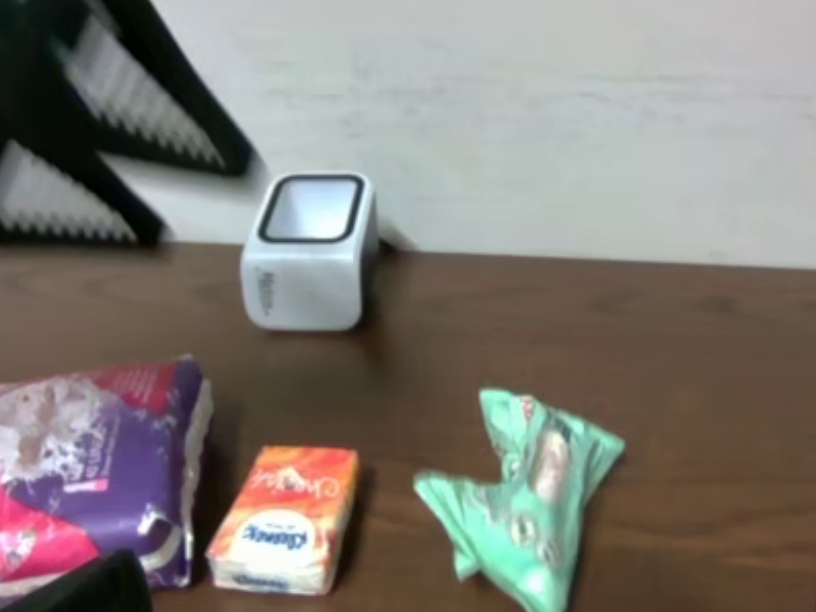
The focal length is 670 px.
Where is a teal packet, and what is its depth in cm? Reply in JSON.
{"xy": [512, 520], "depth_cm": 27.8}
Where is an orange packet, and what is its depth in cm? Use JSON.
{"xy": [276, 547], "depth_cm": 28.2}
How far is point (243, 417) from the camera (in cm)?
40.6
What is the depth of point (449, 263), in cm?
59.5
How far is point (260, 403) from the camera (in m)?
0.42
